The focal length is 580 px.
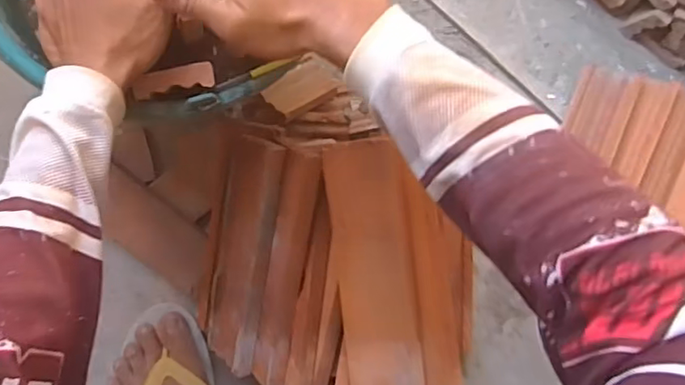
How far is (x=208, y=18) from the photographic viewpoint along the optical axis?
1.193 ft

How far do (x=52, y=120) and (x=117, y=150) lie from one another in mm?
277

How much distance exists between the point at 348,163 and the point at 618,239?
9.33 inches

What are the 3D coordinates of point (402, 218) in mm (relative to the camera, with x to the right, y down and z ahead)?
(47, 21, 503)

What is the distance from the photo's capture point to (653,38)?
2.526 feet

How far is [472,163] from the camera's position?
13.57 inches

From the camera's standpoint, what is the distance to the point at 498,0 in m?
0.742

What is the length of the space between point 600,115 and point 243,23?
0.520 m

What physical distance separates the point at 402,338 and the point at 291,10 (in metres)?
0.292

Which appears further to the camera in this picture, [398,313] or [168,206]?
[168,206]

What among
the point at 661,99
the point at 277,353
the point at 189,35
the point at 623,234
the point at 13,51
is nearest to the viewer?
the point at 623,234

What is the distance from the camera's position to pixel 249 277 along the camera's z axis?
548 millimetres

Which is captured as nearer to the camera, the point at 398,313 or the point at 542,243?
the point at 542,243

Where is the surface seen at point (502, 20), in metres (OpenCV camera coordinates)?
(0.191, -0.212, 0.744)

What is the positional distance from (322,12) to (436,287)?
10.86 inches

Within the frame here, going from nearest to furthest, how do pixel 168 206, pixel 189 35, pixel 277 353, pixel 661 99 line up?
pixel 189 35 → pixel 277 353 → pixel 168 206 → pixel 661 99

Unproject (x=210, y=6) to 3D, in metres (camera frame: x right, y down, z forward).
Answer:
(-0.085, -0.119, 0.360)

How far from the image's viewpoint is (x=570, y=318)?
0.343m

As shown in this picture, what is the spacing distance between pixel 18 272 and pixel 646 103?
27.29 inches

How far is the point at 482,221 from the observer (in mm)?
354

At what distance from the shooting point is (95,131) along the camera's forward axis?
0.351 m

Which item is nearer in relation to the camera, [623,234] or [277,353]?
[623,234]

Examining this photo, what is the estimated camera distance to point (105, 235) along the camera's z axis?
605mm
